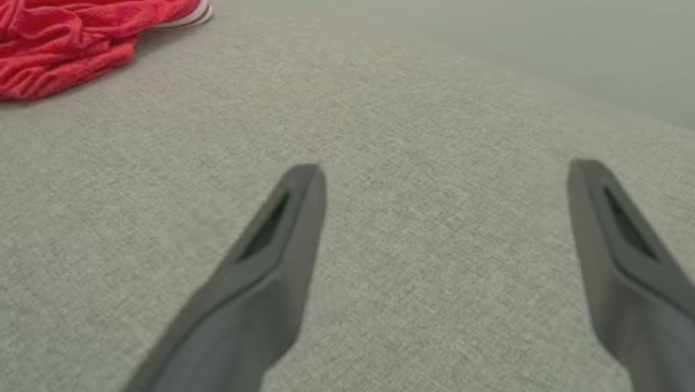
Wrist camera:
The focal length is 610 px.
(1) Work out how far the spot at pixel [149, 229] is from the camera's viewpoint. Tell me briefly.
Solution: I'd estimate 270 mm.
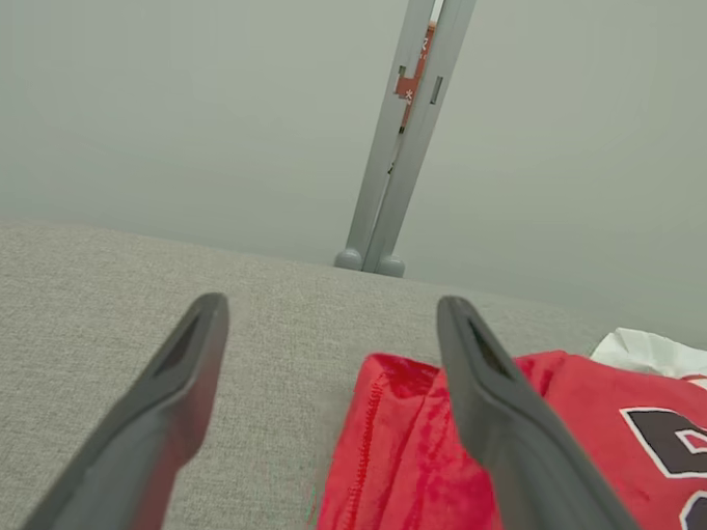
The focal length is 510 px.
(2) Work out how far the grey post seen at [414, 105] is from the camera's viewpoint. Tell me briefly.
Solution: I'd estimate 673 mm.
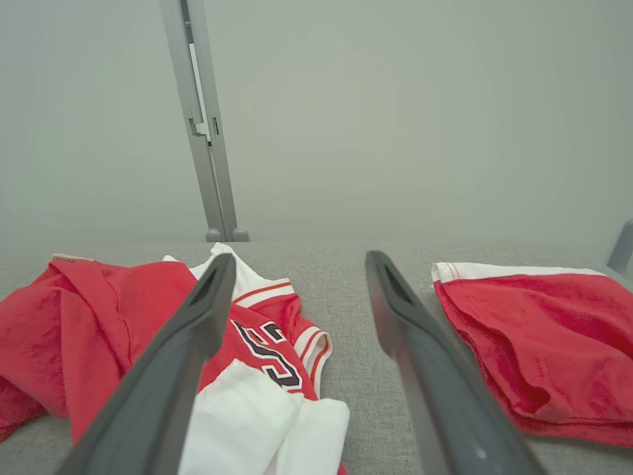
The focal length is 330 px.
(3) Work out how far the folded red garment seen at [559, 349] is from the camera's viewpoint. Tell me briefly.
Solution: I'd estimate 222 mm.
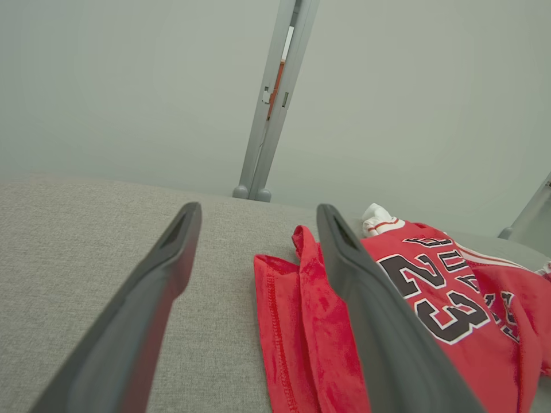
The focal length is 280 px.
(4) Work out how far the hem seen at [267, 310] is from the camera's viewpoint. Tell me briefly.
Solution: I'd estimate 225 mm.
